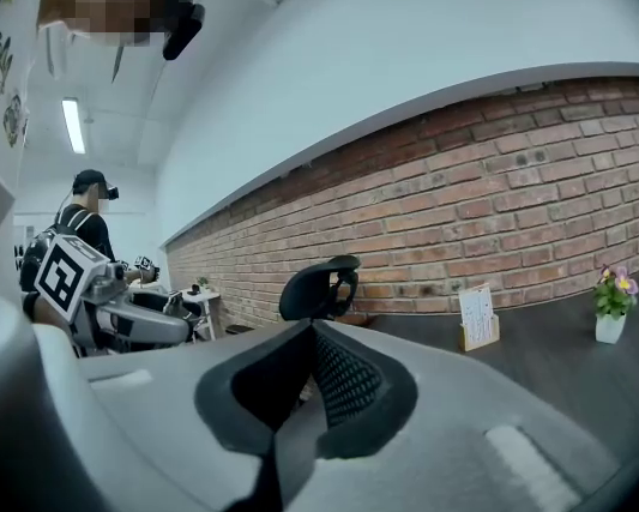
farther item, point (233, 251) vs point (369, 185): Point (233, 251)
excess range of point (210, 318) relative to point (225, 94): 51.1 cm
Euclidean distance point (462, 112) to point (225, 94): 143.4 cm
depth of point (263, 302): 110.0 cm
